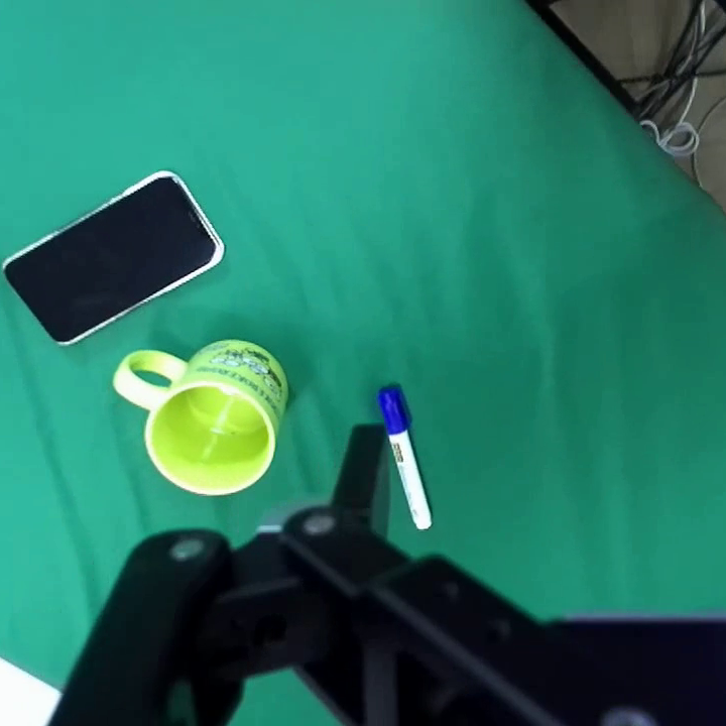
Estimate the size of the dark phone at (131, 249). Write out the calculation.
Physical span ≈ 15.1 cm
Edge pixels: (30, 309), (200, 210)
Span in pixels = √((200 - 30)² + (309 - 210)²) = 197 px
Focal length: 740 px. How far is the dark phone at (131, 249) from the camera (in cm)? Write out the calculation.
Depth = focal length × physical span / span in pixels = 740 × 15.1 / 197 = 56.7 cm
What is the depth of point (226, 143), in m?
0.530
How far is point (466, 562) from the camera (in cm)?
66.9
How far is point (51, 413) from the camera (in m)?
0.589
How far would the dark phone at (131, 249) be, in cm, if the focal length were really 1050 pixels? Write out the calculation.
Depth = focal length × physical span / span in pixels = 1050 × 15.1 / 197 = 80.5 cm
